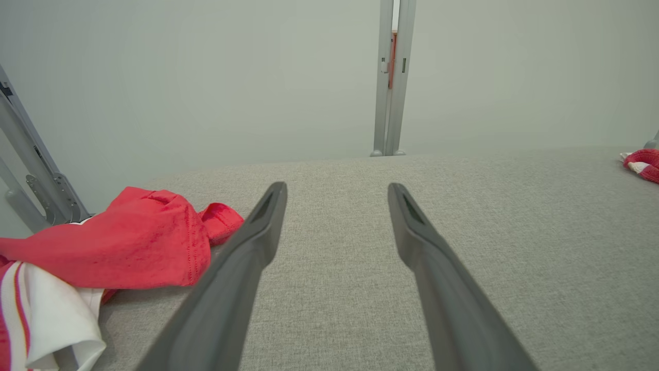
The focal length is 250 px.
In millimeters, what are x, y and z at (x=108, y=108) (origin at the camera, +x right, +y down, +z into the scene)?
(-602, -185, 662)

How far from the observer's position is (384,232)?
10.77 inches

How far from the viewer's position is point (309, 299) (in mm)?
214

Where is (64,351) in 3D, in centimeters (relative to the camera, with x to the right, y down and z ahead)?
(-20.6, 13.5, 17.8)

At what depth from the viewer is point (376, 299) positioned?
8.28 inches

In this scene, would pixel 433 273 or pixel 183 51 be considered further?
pixel 183 51

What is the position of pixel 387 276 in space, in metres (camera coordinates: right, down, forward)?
(0.052, 0.091, 0.228)

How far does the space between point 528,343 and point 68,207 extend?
1179 mm

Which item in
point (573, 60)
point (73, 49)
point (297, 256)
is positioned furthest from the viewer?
point (573, 60)

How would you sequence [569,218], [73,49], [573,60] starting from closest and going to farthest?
[569,218] < [73,49] < [573,60]

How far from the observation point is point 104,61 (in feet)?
1.985

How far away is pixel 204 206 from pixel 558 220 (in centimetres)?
43.4

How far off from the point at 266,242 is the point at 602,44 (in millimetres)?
1013

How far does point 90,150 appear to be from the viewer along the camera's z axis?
71.7 cm

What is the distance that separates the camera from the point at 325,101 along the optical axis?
689 mm

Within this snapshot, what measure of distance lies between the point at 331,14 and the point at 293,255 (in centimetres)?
57.4

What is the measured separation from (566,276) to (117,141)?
0.982m

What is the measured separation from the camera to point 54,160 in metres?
0.725

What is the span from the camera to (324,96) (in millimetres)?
683

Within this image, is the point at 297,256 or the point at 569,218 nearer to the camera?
the point at 297,256

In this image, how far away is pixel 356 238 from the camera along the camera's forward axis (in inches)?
10.58

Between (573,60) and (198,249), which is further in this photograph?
(573,60)

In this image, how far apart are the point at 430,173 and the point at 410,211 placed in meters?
0.326
